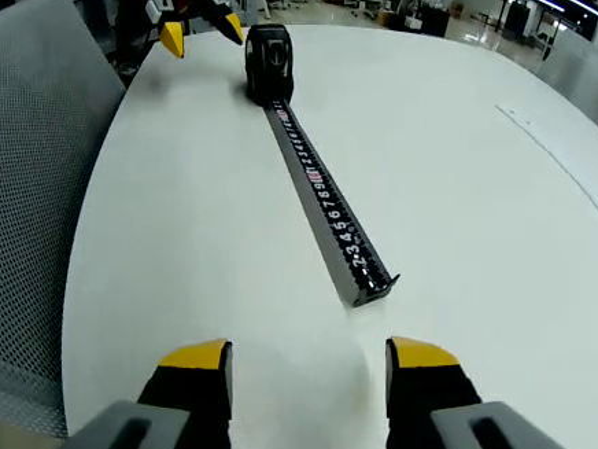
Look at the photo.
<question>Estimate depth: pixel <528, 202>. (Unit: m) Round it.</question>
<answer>About 0.23 metres.</answer>
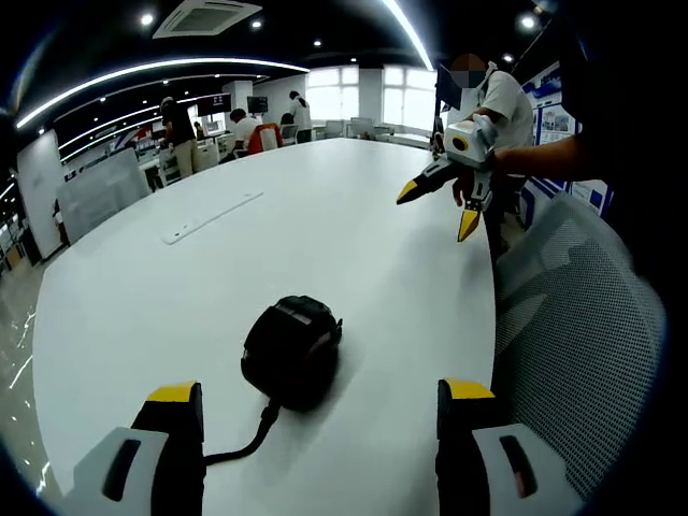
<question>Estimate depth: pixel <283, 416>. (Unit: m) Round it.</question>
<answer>About 0.17 metres.</answer>
